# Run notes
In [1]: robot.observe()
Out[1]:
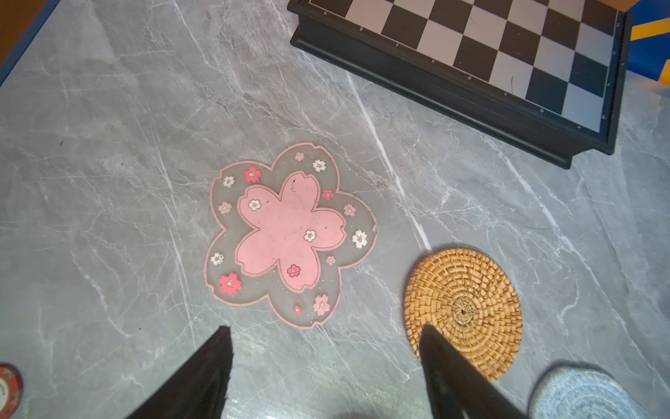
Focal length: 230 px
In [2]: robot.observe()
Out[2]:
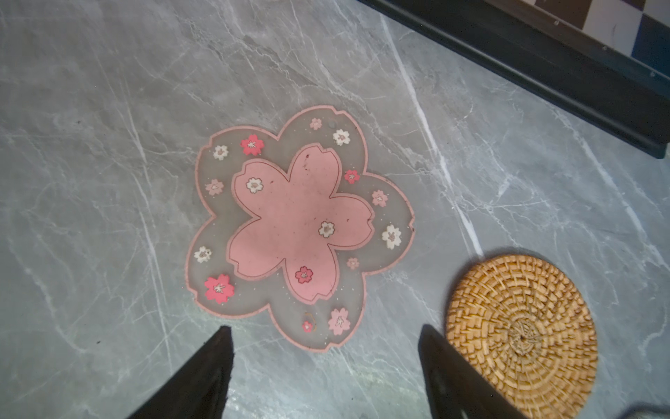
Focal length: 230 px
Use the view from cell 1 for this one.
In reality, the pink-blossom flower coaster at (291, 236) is 147 millimetres wide.
